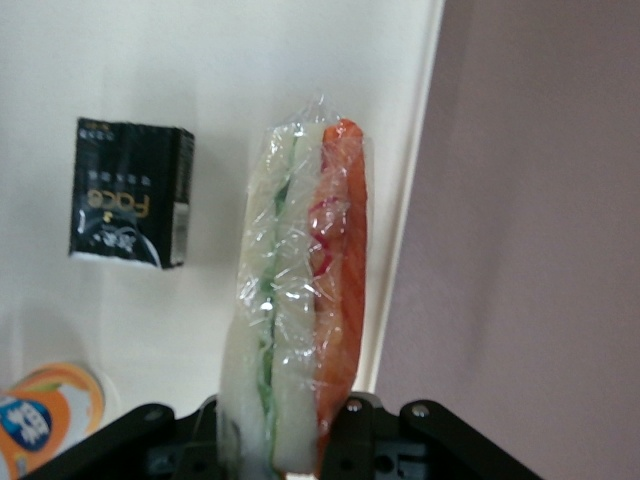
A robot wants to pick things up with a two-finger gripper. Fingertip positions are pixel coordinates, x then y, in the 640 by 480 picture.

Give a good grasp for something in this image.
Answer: [[139, 274], [140, 117]]

